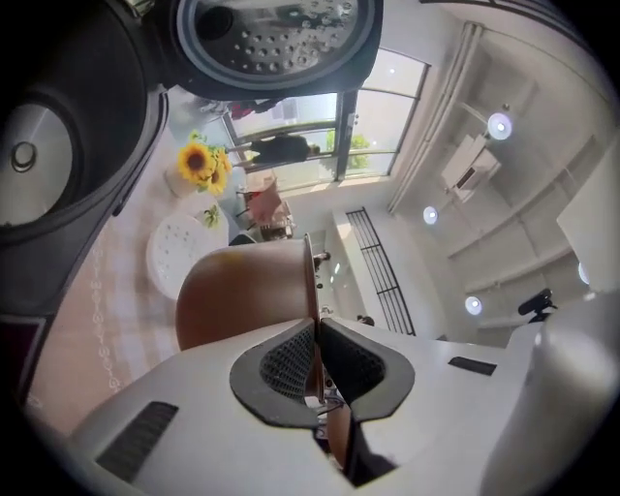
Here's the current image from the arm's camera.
> Which of the spot at (267, 195) and the white perforated steamer tray at (178, 255) is at the greater distance from the camera?
The spot at (267, 195), by depth.
> nearer the camera? the spot at (279, 134) or the spot at (325, 216)
I'd say the spot at (279, 134).
> Estimate the camera's range to the spot at (393, 129).
Approximately 296 cm.
